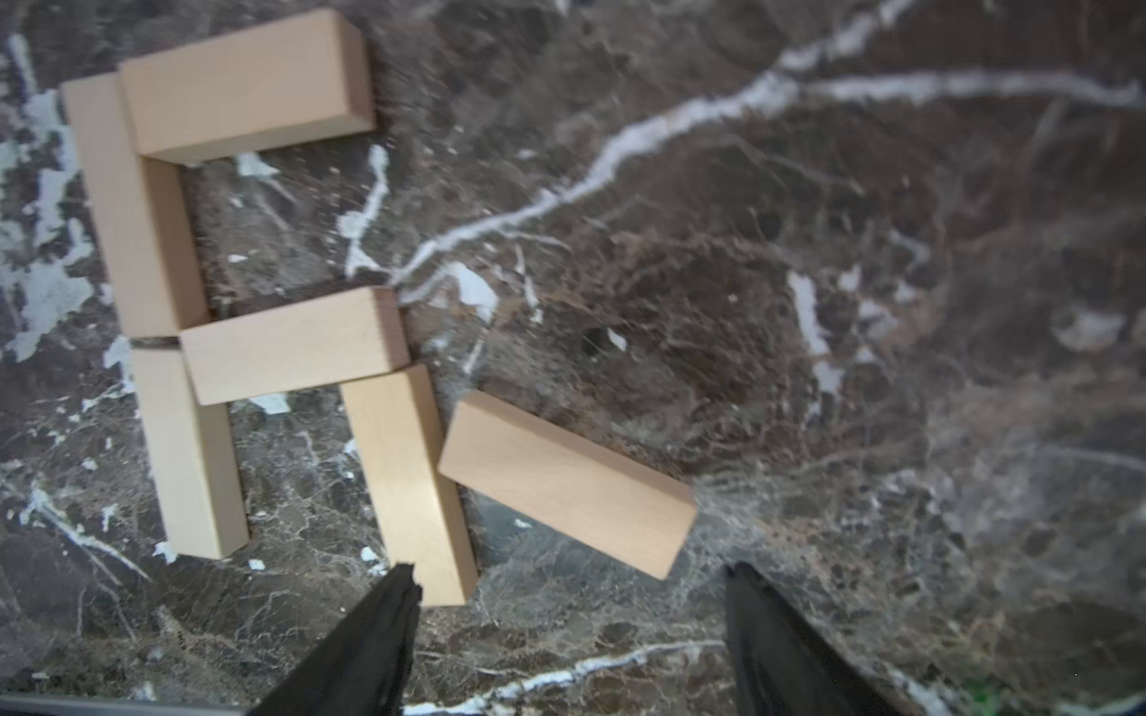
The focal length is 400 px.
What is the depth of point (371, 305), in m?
0.14
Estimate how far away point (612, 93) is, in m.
0.13
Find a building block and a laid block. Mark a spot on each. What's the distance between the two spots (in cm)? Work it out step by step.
Building block: at (391, 411), depth ≈ 14.8 cm
Laid block: at (606, 500), depth ≈ 13.9 cm
Offset in the image plane ≈ 8.3 cm
Depth offset = 14.8 − 13.9 = 0.9 cm
Total distance = √(offset in the image plane² + depth offset²) = √(8.3² + 0.9²) = 8.3 cm
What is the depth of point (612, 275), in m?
0.14
